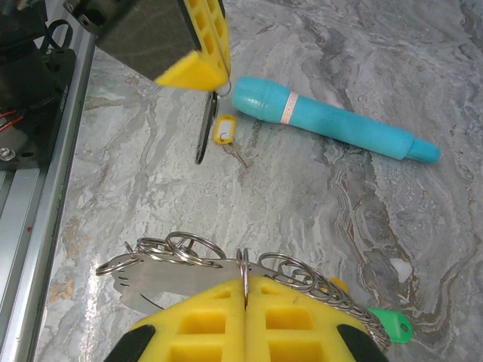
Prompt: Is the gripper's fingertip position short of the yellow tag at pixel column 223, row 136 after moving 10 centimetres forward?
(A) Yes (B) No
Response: A

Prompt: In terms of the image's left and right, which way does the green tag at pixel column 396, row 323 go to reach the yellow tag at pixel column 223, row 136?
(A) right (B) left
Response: B

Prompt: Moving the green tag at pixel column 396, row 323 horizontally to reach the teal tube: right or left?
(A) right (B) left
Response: B

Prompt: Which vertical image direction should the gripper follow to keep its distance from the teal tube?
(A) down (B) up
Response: A

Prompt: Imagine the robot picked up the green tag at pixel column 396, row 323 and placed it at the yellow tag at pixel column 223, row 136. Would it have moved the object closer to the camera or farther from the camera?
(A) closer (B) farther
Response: B

